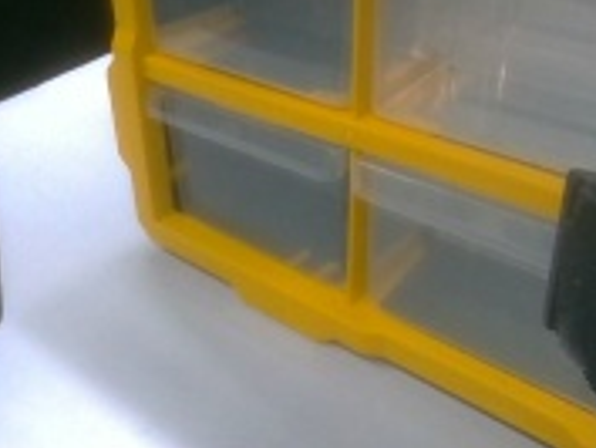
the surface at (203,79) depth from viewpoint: 33 centimetres
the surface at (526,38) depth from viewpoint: 24 centimetres
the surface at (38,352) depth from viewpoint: 35 centimetres
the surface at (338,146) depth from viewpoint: 30 centimetres
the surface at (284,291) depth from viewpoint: 35 centimetres
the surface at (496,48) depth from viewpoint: 25 centimetres
